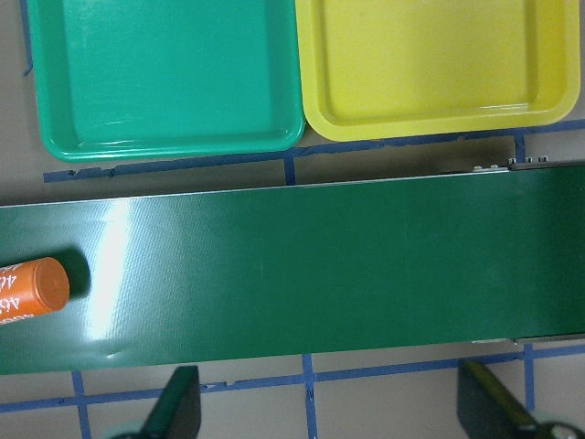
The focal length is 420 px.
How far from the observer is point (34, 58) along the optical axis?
0.396 metres

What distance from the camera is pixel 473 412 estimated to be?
0.132 metres

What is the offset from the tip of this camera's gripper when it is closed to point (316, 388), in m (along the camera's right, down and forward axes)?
(0.009, 0.125, 0.296)

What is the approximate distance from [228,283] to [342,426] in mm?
222

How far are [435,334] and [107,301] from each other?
0.292m

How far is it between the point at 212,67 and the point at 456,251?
0.953 ft

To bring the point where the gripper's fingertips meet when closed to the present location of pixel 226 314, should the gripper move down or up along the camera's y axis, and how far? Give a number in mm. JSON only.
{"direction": "down", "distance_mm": 26}

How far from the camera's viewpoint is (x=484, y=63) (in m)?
0.421

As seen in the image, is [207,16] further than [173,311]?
Yes

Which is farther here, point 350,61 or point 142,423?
point 142,423

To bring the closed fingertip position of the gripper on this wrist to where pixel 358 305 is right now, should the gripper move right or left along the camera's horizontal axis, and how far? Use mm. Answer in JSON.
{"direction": "right", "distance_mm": 43}

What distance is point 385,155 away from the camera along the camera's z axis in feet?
1.415

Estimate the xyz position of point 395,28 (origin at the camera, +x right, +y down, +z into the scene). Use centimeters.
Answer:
(9.6, -18.5, 41.6)

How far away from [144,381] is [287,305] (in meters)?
0.200

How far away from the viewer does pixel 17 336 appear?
1.229ft

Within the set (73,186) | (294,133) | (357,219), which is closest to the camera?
(357,219)

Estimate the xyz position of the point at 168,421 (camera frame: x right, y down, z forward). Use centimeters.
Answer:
(-3.4, 5.4, 11.1)

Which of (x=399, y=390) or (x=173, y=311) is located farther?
(x=399, y=390)

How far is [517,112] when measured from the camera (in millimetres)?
408

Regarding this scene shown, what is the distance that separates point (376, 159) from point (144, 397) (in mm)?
353

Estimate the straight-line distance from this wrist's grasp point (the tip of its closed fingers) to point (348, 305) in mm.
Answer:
217

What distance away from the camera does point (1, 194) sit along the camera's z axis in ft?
1.414

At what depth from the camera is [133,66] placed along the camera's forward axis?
417mm

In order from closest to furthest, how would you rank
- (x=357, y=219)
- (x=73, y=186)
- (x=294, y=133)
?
(x=357, y=219), (x=294, y=133), (x=73, y=186)

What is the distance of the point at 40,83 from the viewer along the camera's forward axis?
0.398m

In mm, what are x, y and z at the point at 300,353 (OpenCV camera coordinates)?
(2, 122, 376)

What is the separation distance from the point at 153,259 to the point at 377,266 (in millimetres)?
196
